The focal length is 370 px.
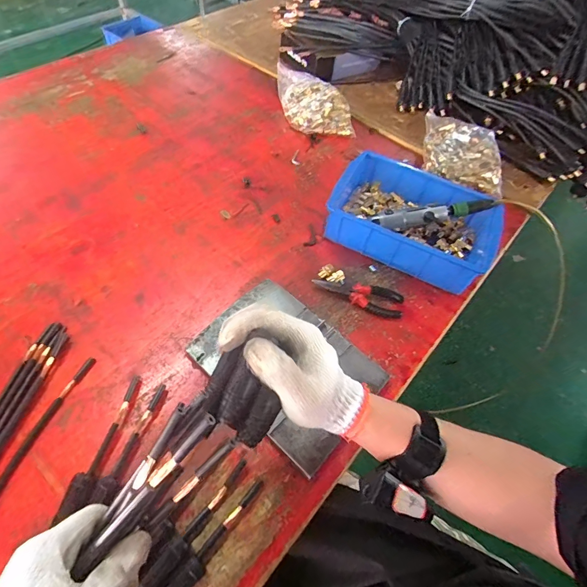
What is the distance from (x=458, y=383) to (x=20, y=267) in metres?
1.434

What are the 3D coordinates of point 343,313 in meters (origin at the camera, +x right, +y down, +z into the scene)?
(0.084, 0.034, 0.639)

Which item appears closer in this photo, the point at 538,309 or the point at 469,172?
the point at 469,172

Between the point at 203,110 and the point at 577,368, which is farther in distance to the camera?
the point at 577,368

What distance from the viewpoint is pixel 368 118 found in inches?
39.83

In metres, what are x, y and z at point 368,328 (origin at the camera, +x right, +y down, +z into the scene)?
(0.125, 0.059, 0.628)

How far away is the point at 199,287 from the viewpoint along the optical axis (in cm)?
63.2

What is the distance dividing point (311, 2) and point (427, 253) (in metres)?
1.175

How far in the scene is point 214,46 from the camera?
1135 millimetres

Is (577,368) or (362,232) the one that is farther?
(577,368)

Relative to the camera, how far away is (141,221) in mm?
700

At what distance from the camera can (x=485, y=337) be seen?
1597 mm

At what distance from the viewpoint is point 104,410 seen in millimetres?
489

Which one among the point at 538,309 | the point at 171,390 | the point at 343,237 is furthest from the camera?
the point at 538,309

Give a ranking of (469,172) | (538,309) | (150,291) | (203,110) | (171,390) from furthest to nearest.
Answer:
(538,309) → (203,110) → (469,172) → (150,291) → (171,390)

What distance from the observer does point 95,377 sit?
0.513 meters

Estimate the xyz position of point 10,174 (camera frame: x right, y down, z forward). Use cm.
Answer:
(-57.0, -24.0, 71.9)

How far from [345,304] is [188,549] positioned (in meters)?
0.415

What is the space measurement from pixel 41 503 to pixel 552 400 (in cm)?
168.9

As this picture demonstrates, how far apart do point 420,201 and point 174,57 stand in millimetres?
838

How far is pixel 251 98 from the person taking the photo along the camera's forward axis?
101.1cm

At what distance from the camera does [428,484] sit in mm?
368

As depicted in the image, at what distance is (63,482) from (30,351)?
199mm
